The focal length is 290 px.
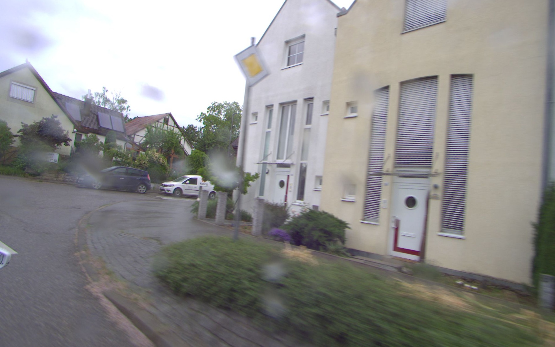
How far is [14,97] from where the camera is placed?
2106 centimetres

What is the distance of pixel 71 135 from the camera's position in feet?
78.3

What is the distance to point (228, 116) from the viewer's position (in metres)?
52.3

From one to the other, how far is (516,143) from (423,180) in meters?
2.14

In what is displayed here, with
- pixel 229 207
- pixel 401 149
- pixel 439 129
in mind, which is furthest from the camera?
pixel 229 207

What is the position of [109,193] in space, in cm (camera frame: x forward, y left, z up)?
(1612, 955, -68)

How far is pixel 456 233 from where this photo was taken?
722cm

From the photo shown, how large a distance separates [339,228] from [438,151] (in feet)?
10.6

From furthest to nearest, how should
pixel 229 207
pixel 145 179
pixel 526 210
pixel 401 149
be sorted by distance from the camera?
pixel 145 179 → pixel 229 207 → pixel 401 149 → pixel 526 210

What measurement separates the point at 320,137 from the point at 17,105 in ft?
77.6

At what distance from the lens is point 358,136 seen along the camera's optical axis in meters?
9.00

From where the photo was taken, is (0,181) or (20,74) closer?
(0,181)

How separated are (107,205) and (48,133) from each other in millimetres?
13598

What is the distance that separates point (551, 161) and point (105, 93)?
76305mm

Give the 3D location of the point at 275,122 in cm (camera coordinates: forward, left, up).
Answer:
(1225, 12, 243)

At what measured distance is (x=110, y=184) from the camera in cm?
1807

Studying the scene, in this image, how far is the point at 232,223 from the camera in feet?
34.4

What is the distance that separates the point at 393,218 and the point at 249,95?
20.6 ft

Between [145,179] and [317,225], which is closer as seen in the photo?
[317,225]

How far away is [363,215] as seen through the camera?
872 centimetres

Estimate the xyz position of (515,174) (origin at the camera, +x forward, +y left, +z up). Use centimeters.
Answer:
(644, -535, 15)

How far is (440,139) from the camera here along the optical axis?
24.6ft

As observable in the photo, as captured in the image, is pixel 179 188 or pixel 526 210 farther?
pixel 179 188
